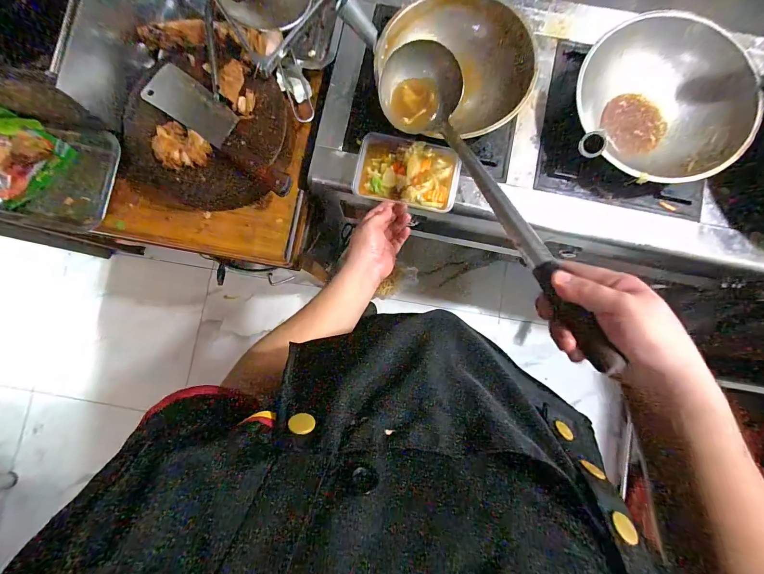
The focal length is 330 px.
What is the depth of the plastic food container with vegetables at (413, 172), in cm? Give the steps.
Endpoints: (356, 162), (458, 183)
Actual size ≈ 18.0 cm
Apparent size = √((458 - 356)² + (183 - 162)²) = 104 px
Depth = focal length × actual size / apparent size = 330 × 18.0 / 104 = 57.1 cm
